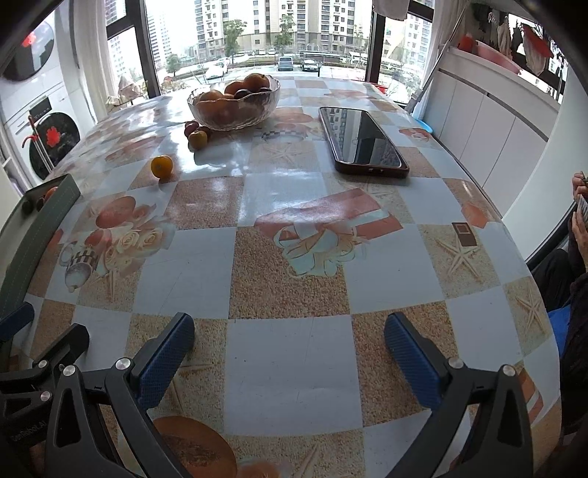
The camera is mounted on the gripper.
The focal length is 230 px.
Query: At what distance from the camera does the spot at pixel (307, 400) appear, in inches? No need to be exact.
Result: approximately 4 in
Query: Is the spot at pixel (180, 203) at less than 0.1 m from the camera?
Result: no
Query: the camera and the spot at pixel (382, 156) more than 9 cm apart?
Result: yes
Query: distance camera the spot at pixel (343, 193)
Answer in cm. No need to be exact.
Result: approximately 17 cm
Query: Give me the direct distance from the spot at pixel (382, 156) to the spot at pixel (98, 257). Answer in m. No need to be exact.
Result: approximately 0.27 m
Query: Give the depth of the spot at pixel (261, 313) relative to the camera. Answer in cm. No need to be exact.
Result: approximately 12 cm
